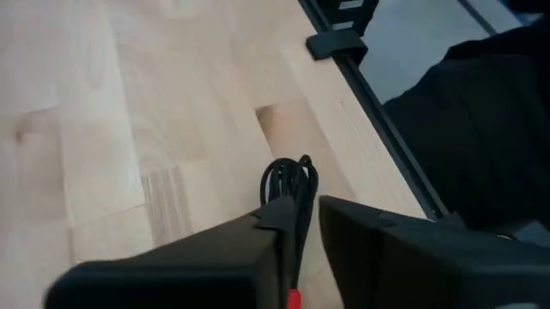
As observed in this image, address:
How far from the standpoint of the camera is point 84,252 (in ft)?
0.58

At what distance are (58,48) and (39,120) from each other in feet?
0.27

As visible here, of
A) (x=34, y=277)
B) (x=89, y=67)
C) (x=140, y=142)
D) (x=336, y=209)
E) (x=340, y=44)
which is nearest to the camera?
(x=336, y=209)

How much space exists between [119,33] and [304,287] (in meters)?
0.29

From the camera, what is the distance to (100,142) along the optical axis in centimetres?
21.5

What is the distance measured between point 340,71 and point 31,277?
0.953 feet

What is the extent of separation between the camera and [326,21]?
1.034 ft

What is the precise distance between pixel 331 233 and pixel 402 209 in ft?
0.49

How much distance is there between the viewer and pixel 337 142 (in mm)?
238

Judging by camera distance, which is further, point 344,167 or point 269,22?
point 269,22

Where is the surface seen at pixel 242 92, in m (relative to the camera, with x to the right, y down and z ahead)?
(-0.032, -0.059, 0.255)

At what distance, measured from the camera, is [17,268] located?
0.553 ft

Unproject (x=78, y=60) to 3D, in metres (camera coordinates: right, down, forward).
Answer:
(-0.181, -0.088, 0.251)

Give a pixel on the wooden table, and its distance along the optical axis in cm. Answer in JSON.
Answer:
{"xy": [103, 129], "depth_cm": 22.0}

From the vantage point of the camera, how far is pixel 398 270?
0.06m

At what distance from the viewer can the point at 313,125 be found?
0.24 meters

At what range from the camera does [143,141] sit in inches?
8.64

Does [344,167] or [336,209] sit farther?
[344,167]
